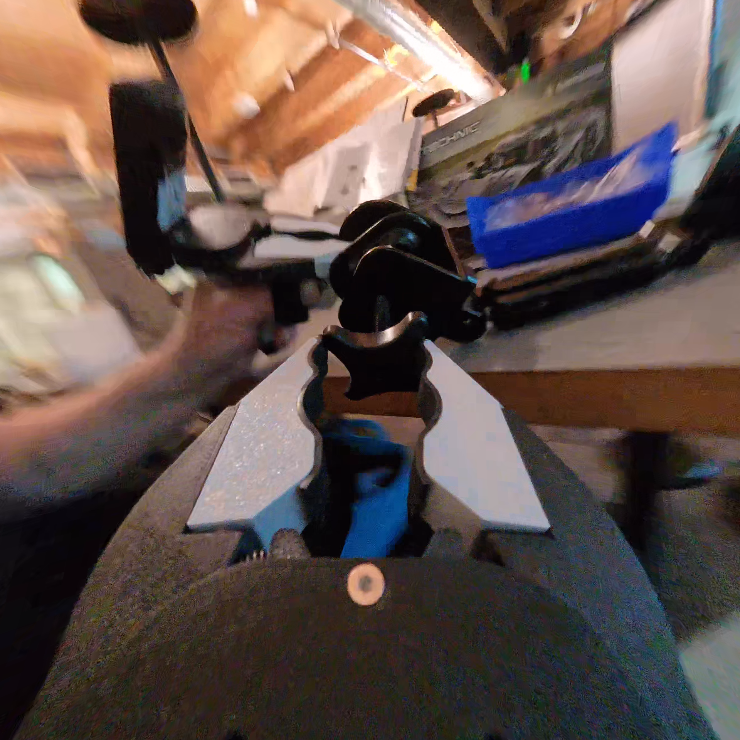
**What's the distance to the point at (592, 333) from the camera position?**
I'd estimate 16.9 centimetres.

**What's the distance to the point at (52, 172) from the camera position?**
I'd estimate 371.2 centimetres.

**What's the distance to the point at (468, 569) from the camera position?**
I'd estimate 5.1 centimetres.

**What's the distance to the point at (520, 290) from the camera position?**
I'd estimate 20.2 centimetres.

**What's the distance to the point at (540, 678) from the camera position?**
I'd estimate 4.1 centimetres.

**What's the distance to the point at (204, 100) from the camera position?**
I'd estimate 419.7 centimetres.

